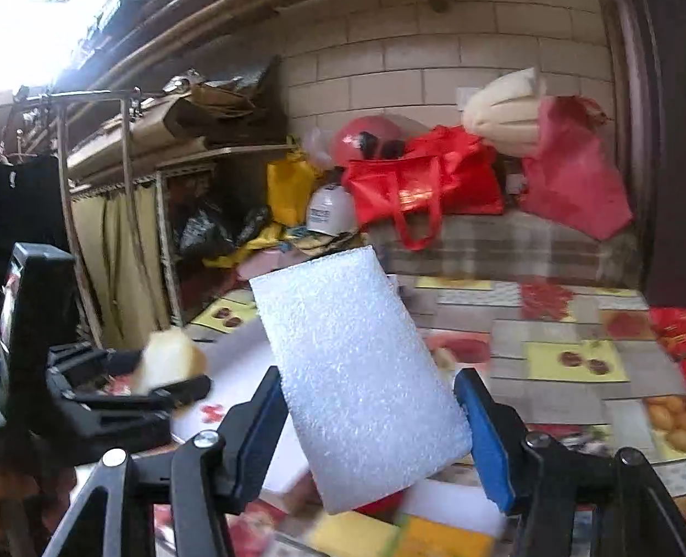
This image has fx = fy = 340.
**Question:** With pixel (497, 443) as zero, what's the depth of pixel (586, 411)? No need to be exact.
**Answer:** Roughly 9 inches

**Question:** Find the depth of pixel (123, 324). No need to be exact.
**Answer:** Roughly 56 inches

**Question:** Which lies at the greater depth: pixel (213, 110) or pixel (296, 121)?
**Answer:** Pixel (296, 121)

**Question:** Range to pixel (360, 62)? No need to be exact.
**Answer:** Roughly 42 inches

**Question:** Guess how far pixel (177, 411) is from the lens. No need to be exact.
**Answer:** Roughly 7 inches

